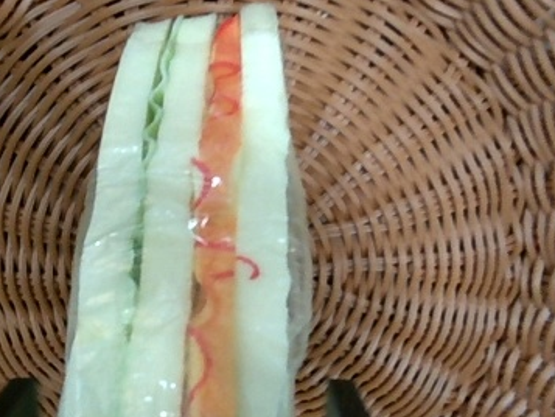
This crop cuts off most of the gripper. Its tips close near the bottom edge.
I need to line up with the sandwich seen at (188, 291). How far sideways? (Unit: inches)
right 0.1 in
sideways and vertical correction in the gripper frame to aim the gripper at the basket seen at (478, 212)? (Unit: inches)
right 4.0 in, up 1.6 in
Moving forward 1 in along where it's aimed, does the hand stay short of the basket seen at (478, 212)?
yes
